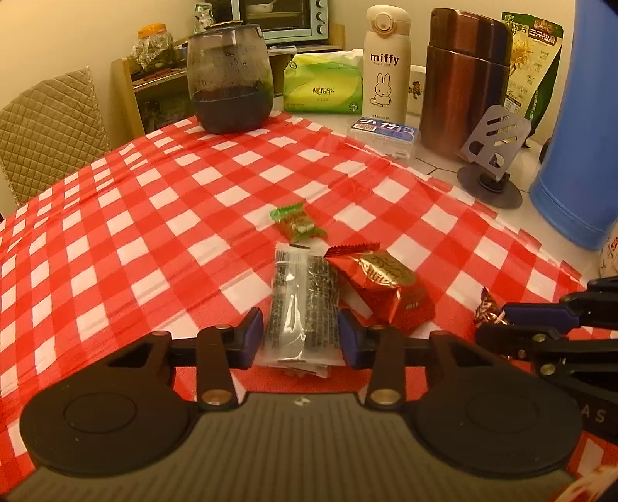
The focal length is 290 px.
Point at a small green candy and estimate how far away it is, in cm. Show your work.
Position in the image: (297, 224)
Opposite edges: (283, 234), (308, 215)
Span in pixels = √((308 − 283)² + (234 − 215)²) = 31 px
Actual span ≈ 2.5 cm
Distance = focal length × actual span ÷ span in pixels = 290 × 2.5 ÷ 31 = 23.4 cm
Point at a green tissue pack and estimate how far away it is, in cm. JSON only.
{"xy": [323, 89], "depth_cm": 43.3}
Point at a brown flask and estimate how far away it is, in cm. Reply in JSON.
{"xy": [464, 77], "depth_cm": 26.2}
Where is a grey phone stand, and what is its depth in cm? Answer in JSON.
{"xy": [491, 158], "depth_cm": 24.1}
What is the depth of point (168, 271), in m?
0.207
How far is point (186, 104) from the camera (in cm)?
111.8
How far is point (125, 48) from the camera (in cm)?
80.2
